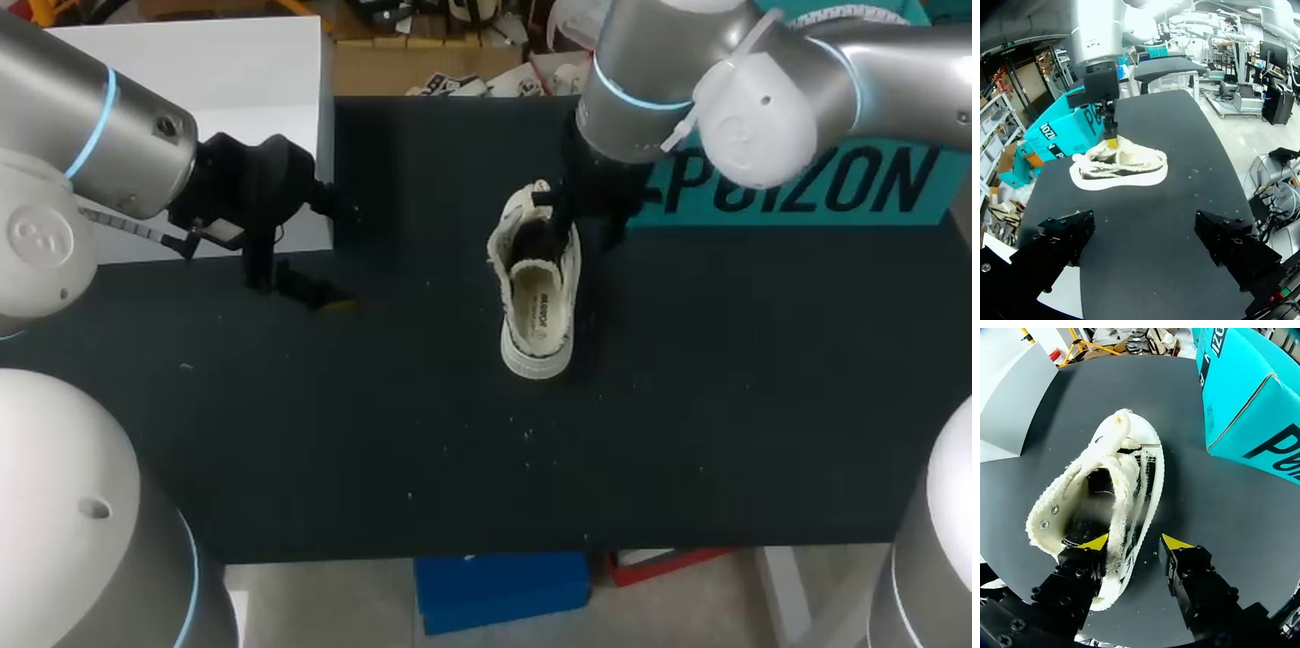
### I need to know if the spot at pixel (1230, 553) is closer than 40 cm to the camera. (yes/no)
yes

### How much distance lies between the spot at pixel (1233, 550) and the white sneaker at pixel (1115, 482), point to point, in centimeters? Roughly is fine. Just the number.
20

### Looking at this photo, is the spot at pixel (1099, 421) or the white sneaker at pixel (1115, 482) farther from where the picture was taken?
spot at pixel (1099, 421)

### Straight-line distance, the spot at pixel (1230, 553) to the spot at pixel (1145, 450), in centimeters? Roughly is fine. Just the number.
19

